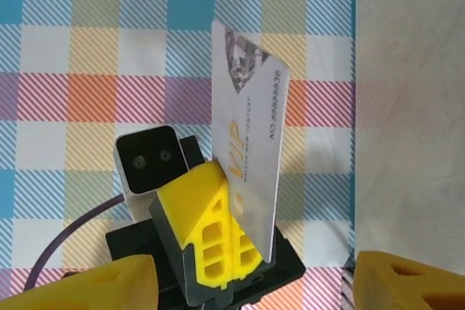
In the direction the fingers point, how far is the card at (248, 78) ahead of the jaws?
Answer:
roughly 0.063 meters
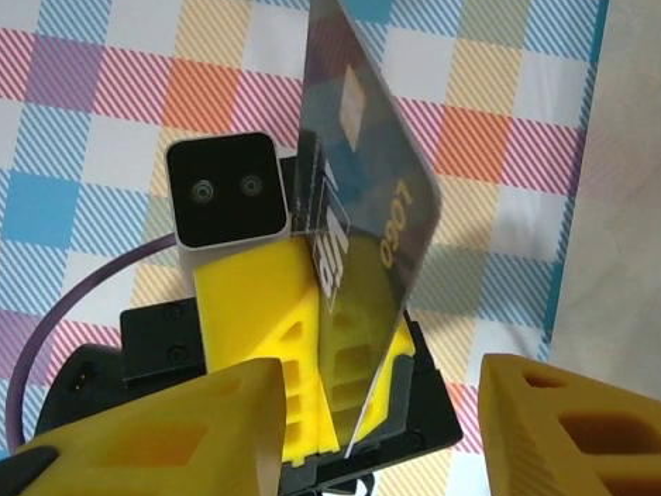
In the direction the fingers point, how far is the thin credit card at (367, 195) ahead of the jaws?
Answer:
roughly 0.006 meters
